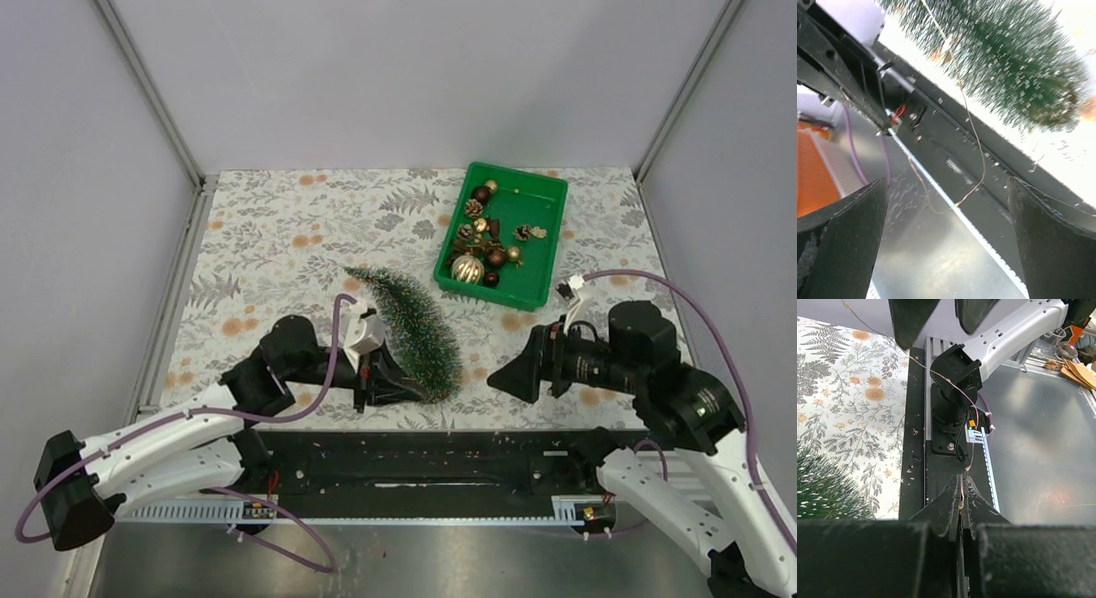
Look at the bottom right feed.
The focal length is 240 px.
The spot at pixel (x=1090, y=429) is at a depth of 639 mm.
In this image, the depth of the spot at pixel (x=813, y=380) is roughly 500 mm.
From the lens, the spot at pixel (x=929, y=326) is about 693 mm away.
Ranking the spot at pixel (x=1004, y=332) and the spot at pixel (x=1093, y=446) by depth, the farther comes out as the spot at pixel (x=1093, y=446).
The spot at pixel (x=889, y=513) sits 377 mm from the camera.
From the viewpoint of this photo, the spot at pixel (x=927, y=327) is 692 mm away.
